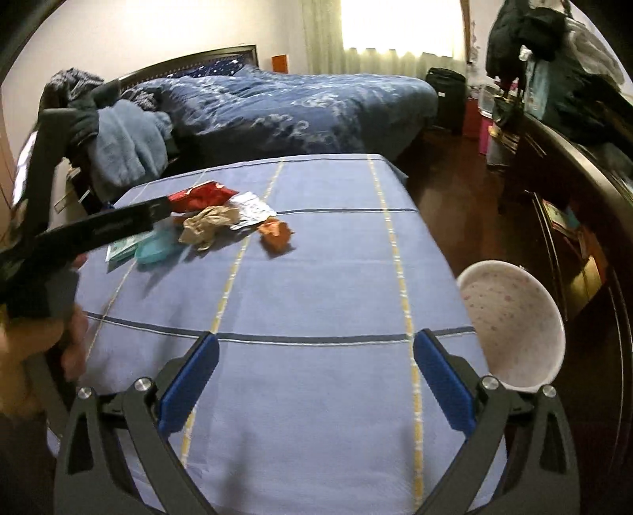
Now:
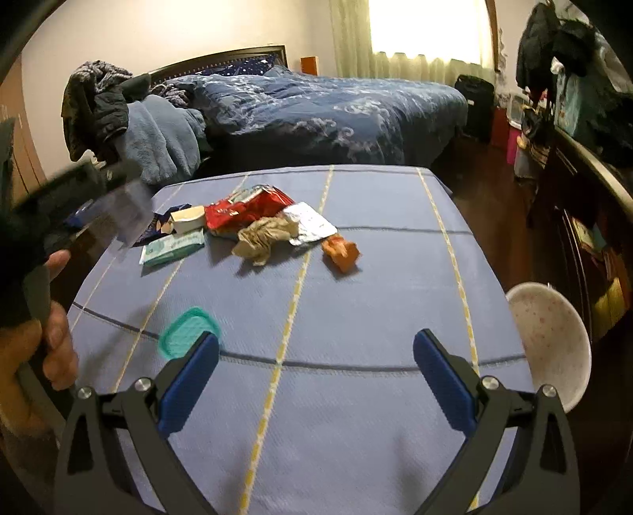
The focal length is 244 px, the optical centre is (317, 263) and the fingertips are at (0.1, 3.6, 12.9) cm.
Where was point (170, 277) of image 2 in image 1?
[130, 268]
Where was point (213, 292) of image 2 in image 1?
[163, 278]
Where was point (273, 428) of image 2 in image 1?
[206, 397]
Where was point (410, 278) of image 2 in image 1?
[345, 254]
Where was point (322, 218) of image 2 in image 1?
[264, 205]
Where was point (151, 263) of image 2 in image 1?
[116, 259]
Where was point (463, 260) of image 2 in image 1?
[403, 235]
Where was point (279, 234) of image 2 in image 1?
[220, 220]
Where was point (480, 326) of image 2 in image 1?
[417, 298]
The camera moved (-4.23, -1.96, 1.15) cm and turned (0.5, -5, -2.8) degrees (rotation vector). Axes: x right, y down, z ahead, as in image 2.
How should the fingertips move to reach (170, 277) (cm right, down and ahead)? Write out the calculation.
In image 1: (130, 268)
Lens distortion: too large to triangulate
Depth ≈ 25.0 cm
Right of the camera ≈ -17.4 cm
Down from the camera ≈ 1.6 cm
Offset = (right, down, depth) - fingertips = (-17.4, 1.6, 25.0) - (0.1, 3.6, 12.9) = (-17.5, -2.0, 12.1) cm
Would closing now pinch that exact spot? no
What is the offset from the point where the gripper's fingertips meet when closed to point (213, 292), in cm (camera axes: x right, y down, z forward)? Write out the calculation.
In image 1: (163, 278)
Lens distortion: too large to triangulate
Depth ≈ 22.9 cm
Right of the camera ≈ -10.6 cm
Down from the camera ≈ 3.0 cm
Offset = (right, down, depth) - fingertips = (-10.6, 3.0, 22.9) - (0.1, 3.6, 12.9) = (-10.7, -0.6, 10.0) cm
Would closing now pinch that exact spot? no
